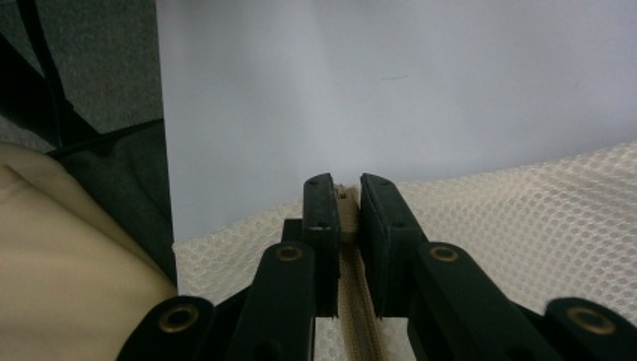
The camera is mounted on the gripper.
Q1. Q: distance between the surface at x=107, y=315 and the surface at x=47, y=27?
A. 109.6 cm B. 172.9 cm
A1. A

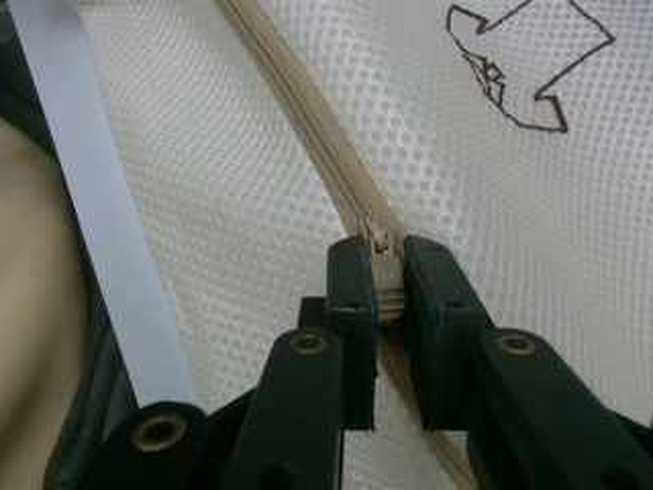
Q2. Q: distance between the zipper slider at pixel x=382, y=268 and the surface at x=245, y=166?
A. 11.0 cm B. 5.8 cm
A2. B

